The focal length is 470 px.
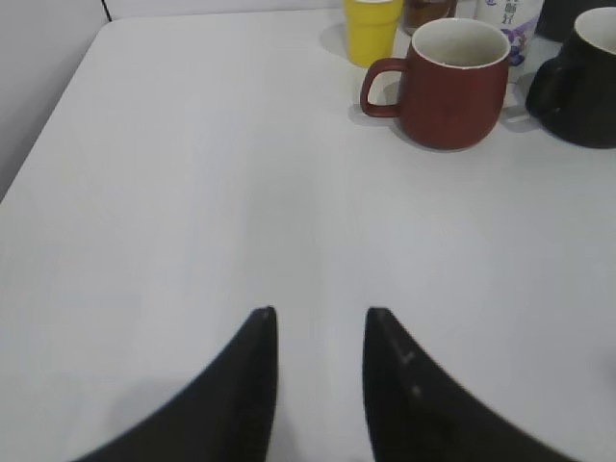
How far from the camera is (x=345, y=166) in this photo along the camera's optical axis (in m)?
0.41

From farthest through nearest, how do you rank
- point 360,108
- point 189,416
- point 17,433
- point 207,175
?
point 360,108 → point 207,175 → point 17,433 → point 189,416

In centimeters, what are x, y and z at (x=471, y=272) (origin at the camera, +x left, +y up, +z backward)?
(-11.3, -4.0, -32.8)

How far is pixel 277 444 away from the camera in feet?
0.85

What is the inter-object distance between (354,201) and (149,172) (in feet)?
0.59

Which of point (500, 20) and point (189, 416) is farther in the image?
point (500, 20)

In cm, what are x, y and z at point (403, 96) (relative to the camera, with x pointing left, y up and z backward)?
(-8.2, 10.1, -40.7)

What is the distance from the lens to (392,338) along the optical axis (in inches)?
3.87

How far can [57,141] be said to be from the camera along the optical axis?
0.44m

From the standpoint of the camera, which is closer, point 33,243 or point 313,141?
point 33,243

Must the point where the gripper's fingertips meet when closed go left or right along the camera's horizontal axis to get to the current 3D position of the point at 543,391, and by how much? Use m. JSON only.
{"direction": "right", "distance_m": 0.132}

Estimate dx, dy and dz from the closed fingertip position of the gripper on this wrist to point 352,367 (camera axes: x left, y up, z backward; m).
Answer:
(-0.024, -0.057, -0.167)

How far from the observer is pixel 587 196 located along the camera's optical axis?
37.1cm

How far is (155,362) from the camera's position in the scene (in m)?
0.29

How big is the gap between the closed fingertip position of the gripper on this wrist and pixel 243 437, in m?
0.05

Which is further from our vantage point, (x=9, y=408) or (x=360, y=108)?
(x=360, y=108)

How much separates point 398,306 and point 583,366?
111 millimetres

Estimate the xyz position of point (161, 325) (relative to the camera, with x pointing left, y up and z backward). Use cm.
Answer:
(9.6, -7.3, -31.2)

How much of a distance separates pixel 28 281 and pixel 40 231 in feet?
0.15

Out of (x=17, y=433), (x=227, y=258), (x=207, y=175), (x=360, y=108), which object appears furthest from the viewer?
(x=360, y=108)

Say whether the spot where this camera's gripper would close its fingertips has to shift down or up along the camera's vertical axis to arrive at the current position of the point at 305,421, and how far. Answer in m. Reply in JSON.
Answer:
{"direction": "down", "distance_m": 0.081}

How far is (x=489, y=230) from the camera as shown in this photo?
1.157 ft

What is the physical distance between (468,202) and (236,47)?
12.85 inches

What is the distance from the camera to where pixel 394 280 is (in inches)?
12.87

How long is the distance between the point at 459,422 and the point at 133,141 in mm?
423

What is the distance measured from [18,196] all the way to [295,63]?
299 mm

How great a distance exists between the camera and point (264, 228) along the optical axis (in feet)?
1.19
